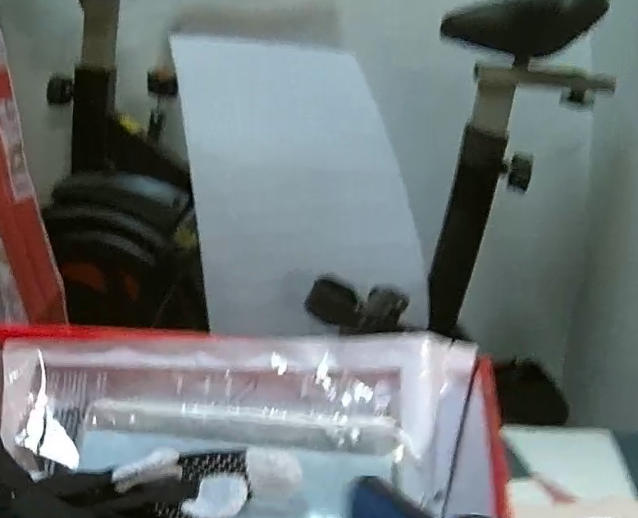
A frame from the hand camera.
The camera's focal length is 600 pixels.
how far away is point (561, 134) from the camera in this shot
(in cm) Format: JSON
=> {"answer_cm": 106.6}
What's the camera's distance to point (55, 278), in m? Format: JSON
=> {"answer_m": 0.858}
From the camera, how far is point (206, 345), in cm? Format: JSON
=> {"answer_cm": 32.2}
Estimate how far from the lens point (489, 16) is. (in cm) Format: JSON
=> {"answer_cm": 74.2}
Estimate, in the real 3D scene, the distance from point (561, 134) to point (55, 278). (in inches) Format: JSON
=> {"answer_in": 36.0}
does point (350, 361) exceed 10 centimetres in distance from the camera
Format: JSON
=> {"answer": true}
